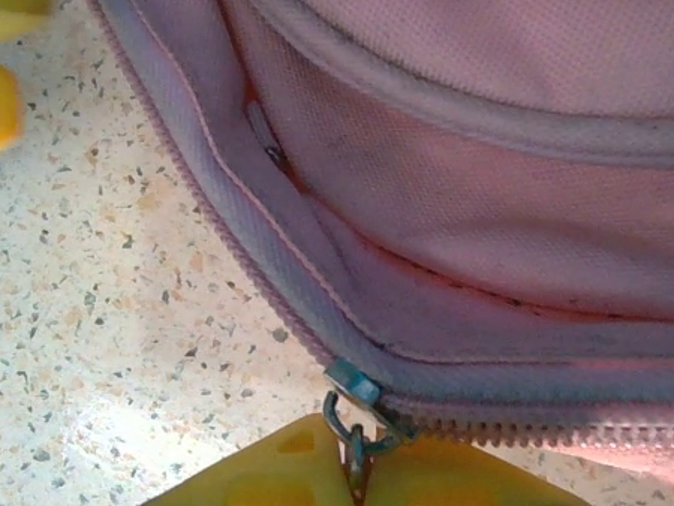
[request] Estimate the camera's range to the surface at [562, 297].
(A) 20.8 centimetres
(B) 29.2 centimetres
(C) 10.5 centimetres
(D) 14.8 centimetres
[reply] C
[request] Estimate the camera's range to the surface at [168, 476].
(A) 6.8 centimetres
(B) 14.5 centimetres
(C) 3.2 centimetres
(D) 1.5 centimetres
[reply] B
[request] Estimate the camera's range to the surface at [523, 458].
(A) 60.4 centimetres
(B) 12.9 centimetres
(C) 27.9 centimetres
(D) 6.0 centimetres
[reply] B
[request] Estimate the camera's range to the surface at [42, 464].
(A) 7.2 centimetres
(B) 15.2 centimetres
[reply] B
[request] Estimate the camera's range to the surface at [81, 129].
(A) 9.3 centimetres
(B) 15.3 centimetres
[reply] B
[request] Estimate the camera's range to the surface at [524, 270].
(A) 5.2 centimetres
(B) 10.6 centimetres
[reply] B
